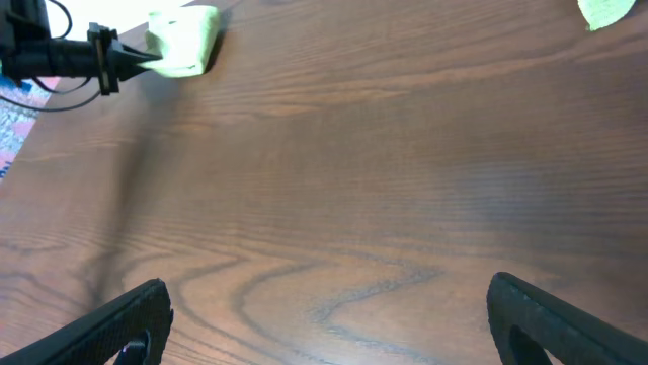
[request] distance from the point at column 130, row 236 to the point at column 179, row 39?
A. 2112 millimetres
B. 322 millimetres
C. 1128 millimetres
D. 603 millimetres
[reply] B
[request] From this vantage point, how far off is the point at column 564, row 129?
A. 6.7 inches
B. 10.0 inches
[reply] B
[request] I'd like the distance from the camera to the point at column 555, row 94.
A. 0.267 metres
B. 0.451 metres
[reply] A
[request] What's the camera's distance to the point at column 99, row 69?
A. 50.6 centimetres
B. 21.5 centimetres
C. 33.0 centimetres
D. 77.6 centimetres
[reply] A
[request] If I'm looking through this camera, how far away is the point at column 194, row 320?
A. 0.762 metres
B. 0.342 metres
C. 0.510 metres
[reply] B
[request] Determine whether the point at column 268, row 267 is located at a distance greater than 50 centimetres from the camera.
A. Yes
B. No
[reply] B
